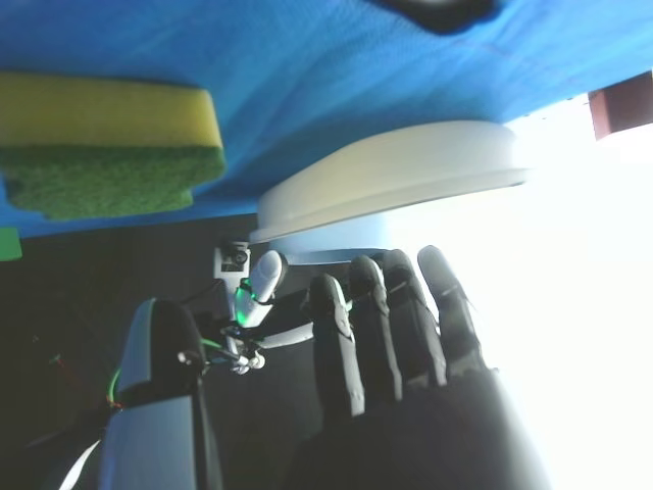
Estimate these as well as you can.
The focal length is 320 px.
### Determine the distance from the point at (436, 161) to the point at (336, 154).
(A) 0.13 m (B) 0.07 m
(B)

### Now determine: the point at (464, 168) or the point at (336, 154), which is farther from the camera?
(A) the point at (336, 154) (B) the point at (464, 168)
(A)

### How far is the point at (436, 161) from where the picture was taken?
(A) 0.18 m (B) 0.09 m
(A)

